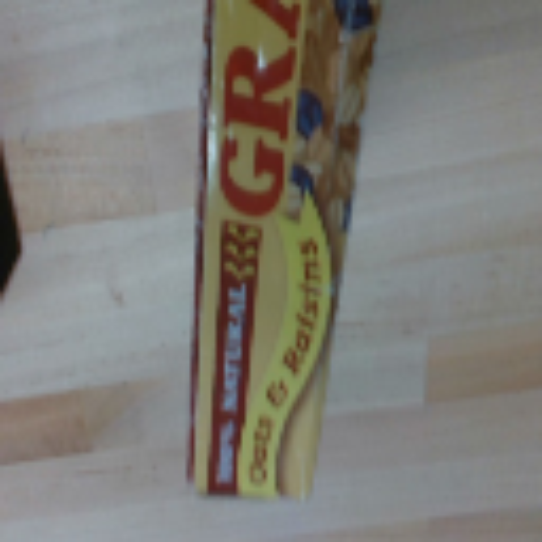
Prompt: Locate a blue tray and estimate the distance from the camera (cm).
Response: No blue tray in view, so I can't say.

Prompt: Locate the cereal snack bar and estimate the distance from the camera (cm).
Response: (x=273, y=243), 13.3 centimetres

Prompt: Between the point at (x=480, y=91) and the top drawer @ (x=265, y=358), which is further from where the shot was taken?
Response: I don't see the top drawer anywhere in the frame.

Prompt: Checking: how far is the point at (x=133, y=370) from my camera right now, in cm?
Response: 28.9 centimetres.

